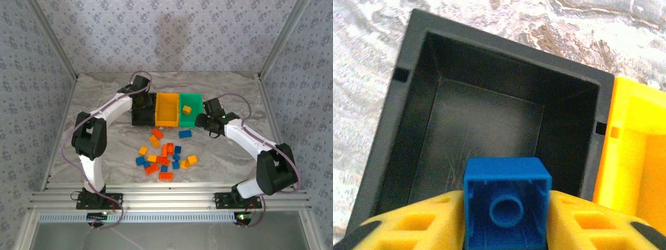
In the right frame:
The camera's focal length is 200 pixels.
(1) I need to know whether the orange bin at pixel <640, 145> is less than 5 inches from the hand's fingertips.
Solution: no
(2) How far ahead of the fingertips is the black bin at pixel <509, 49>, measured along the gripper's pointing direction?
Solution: 5.0 centimeters
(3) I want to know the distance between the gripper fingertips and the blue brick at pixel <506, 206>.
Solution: 0.8 centimeters
